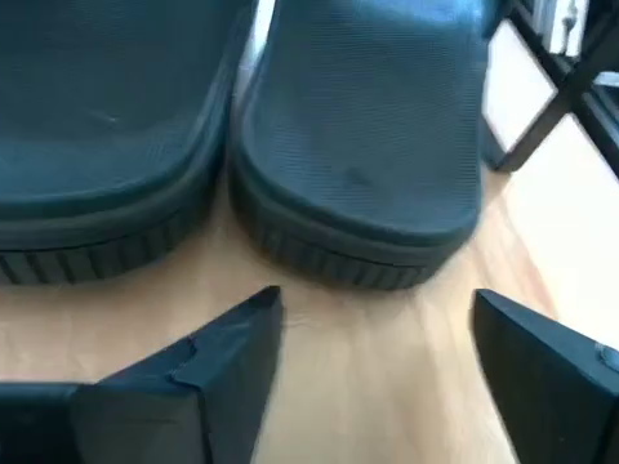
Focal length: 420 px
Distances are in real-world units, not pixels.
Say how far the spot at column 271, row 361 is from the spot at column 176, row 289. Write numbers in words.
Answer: Thirty-four millimetres
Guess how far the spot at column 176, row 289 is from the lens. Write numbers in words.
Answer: One hundred eleven millimetres
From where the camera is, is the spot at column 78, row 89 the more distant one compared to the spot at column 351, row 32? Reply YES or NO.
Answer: NO
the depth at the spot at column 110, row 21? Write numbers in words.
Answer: One hundred eleven millimetres
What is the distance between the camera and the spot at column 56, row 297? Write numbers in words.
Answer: One hundred four millimetres
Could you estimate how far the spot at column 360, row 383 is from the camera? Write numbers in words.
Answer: One hundred six millimetres
